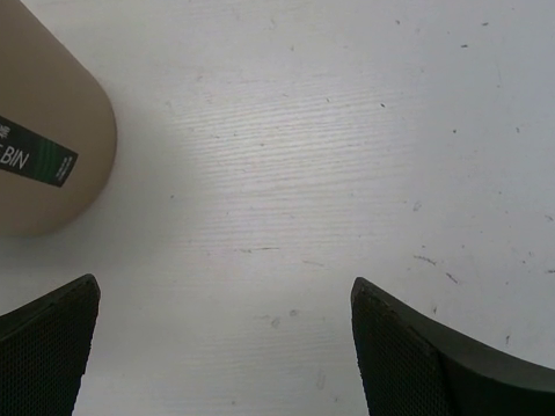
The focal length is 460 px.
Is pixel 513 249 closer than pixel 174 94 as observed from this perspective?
Yes

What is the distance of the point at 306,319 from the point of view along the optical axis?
336mm

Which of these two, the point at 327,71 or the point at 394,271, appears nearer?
the point at 394,271

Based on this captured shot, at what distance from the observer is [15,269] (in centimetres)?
36.4

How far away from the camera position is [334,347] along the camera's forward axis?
331 mm

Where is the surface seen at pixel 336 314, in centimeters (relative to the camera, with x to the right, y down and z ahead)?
(4.3, 7.9, 33.4)

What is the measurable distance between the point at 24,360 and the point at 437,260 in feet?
0.965

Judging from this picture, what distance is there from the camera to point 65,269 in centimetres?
35.9

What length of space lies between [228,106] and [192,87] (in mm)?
35

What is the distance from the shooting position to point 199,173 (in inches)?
14.18

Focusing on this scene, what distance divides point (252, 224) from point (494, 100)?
199 millimetres

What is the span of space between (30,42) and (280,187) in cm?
19.1

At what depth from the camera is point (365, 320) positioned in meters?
0.131

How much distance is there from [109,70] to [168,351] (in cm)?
23.9

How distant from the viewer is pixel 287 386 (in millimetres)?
330

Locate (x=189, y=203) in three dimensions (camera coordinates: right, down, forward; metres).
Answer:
(-0.070, -0.003, 0.357)

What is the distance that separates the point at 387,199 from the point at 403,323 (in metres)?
0.248

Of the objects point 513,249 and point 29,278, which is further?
point 29,278

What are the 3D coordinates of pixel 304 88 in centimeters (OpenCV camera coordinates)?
(2.0, -9.2, 36.2)

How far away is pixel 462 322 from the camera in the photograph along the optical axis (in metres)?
0.325

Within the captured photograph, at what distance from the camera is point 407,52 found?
1.175 feet
